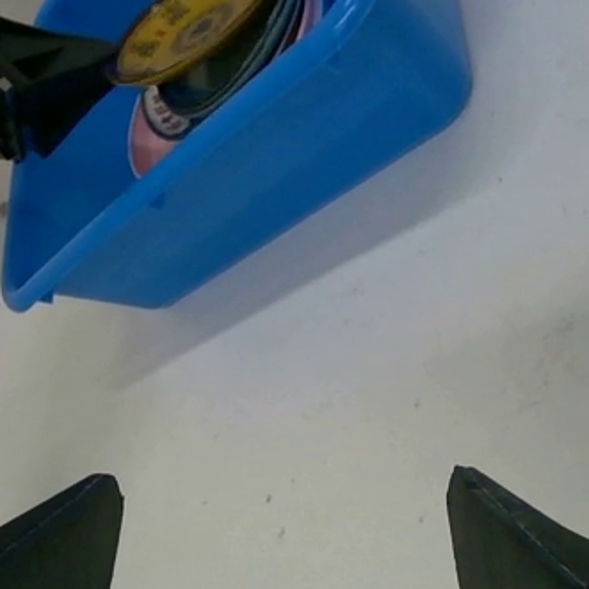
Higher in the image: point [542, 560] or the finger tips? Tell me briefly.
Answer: In the image, the finger tips appear higher than point [542, 560].
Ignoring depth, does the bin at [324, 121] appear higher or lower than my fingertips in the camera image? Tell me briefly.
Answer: The bin at [324, 121] is higher in the camera image.
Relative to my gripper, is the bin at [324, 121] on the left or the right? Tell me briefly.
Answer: My answer: right.
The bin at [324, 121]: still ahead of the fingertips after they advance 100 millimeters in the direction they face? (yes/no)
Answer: yes
